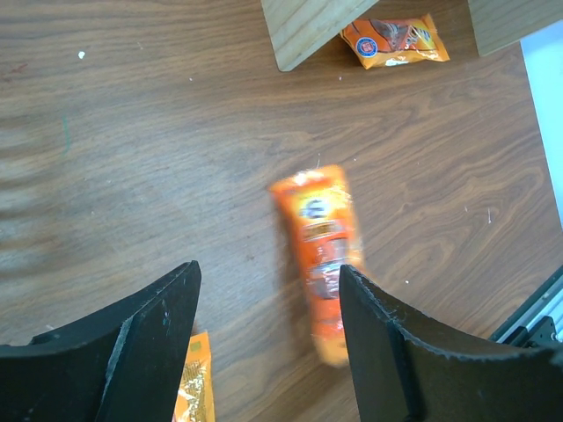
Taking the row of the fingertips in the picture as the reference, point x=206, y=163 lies above it.
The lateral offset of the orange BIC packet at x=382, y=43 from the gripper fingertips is 122 millimeters right.
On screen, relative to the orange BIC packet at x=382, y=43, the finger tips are lower.
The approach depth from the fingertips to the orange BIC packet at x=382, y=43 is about 332 millimeters.
